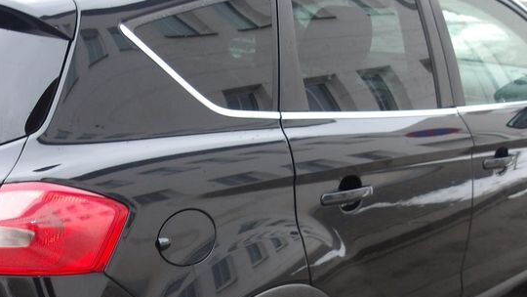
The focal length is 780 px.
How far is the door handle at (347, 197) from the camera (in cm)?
209.8
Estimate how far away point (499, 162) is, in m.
2.709
